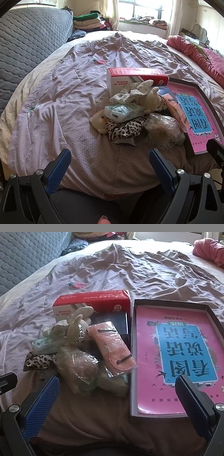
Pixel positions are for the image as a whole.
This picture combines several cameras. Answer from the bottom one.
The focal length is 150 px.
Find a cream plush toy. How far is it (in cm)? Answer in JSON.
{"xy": [76, 327], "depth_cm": 23.2}
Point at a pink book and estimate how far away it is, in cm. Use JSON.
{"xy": [179, 357], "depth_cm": 28.0}
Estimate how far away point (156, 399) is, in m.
0.22
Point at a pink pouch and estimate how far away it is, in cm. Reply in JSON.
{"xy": [111, 348], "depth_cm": 22.3}
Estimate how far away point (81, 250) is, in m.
1.18
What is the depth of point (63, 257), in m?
1.03
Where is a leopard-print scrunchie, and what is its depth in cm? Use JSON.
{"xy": [36, 361], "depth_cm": 20.9}
